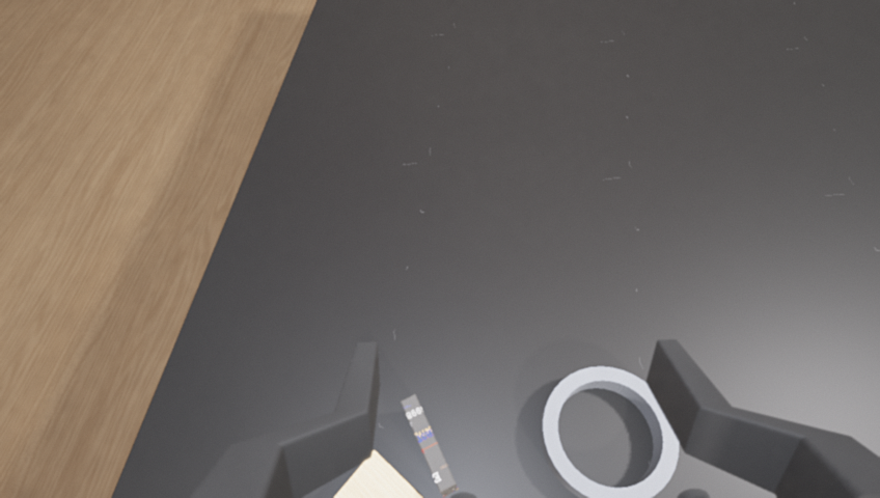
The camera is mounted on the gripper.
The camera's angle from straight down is 30 degrees.
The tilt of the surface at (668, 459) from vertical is 90 degrees.
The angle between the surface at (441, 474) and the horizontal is 0 degrees.
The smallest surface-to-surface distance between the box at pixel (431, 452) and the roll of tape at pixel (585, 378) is 7 centimeters.
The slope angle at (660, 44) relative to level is 0 degrees.
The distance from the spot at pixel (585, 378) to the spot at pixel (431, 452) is 13 centimeters.
